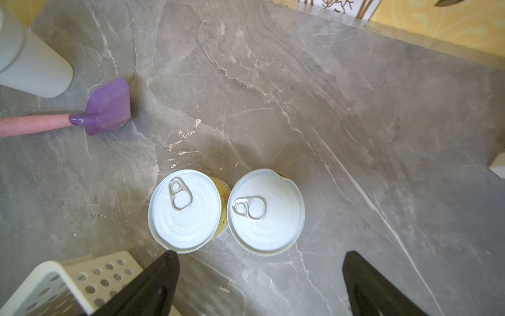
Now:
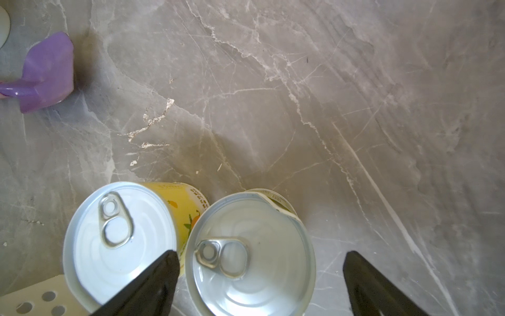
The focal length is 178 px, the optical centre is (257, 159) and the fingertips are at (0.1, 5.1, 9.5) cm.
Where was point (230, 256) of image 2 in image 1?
[254, 208]
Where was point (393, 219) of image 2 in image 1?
[357, 189]
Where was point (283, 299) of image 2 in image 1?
[287, 229]
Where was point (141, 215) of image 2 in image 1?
[196, 189]
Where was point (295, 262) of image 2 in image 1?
[292, 207]
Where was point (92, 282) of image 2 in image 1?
[167, 234]
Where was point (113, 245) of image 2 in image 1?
[180, 209]
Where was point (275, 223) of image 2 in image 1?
[279, 186]
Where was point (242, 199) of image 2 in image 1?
[258, 174]
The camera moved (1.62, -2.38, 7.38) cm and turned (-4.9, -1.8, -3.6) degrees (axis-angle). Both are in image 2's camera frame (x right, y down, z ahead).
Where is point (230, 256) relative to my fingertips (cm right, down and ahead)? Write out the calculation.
Match in image 1: (254, 208)
Lens distortion: small
Without the rotation = (254, 208) rotated by (4.9, 1.8, 3.6) degrees = (257, 192)
Disparity in y = 192 - 256 = -64 px
Pixels from centre = 192 - 159 = 33 px
Depth = (focal length * move down - pixels from centre * move ahead) / disparity = (178 * (-2.38) - 33 * 7.38) / (-64) = (-423.64 - 243.54) / (-64) = -667.18 / (-64) = 10.4 cm
Right of the camera: about -1.6 cm
Down from the camera: about 5.3 cm
Offset = (right, down, depth) - fingertips = (-1.6, 5.3, 10.4) - (0.1, 5.1, 9.5) = (-1.7, 0.2, 0.9) cm
Between the fingers? maybe
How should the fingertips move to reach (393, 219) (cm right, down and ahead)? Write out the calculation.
Match in image 1: (357, 189)
Lens distortion: small
Without the rotation = (357, 189) rotated by (4.9, 1.8, 3.6) degrees = (362, 180)
Disparity in y = 180 - 219 = -39 px
Pixels from centre = 180 - 159 = 21 px
Depth = (focal length * move down - pixels from centre * move ahead) / disparity = (178 * (-2.38) - 21 * 7.38) / (-39) = (-423.64 - 154.98) / (-39) = -578.62 / (-39) = 14.8 cm
Right of the camera: about 11.3 cm
Down from the camera: about 4.7 cm
Offset = (right, down, depth) - fingertips = (11.3, 4.7, 14.8) - (0.1, 5.1, 9.5) = (11.2, -0.4, 5.3) cm
Between the fingers? no
